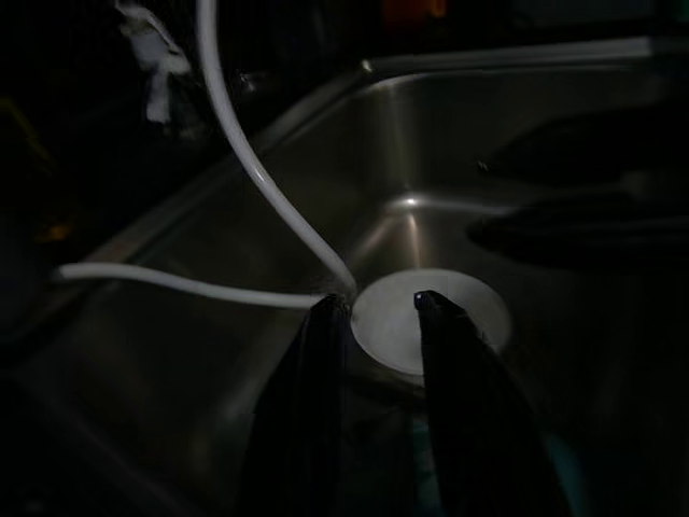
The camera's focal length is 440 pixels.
Operator: farther from camera: the point at (373, 254) than the point at (168, 243)? (Y/N)
Robot: Y.
Operator: Estimate the distance from the camera to the point at (523, 413). I need it in cm. A rough figure will do.
Robot: Approx. 7 cm.
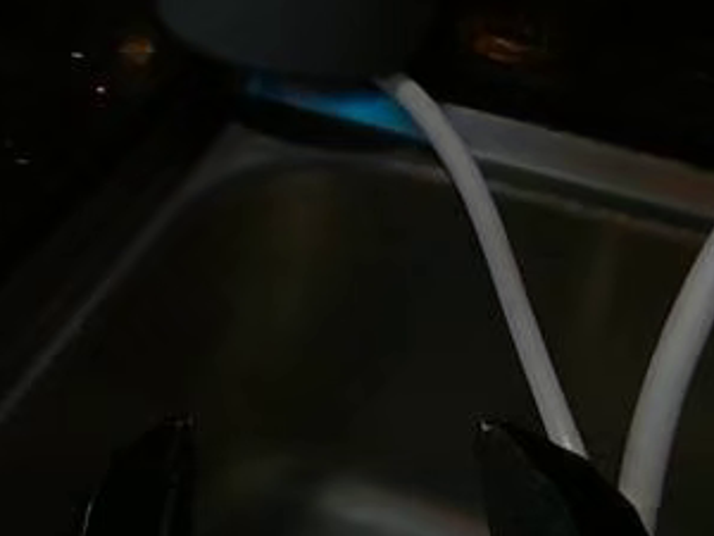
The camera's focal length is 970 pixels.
Operator: farther from camera: the point at (148, 229) than the point at (236, 148)? (Y/N)
Robot: N.
Operator: Estimate the distance from the camera to the point at (496, 227). I need it in cm. A rough figure will do.
Robot: Approx. 38 cm.
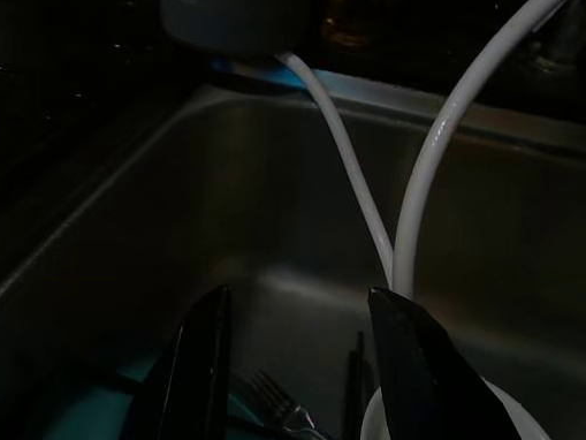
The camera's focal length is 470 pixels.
Operator: farther from camera: the point at (40, 65) than the point at (585, 134)? (Y/N)
Robot: N.
Operator: Estimate the distance from the camera to the point at (354, 334). I need it in cm. A rough figure will do.
Robot: Approx. 44 cm.
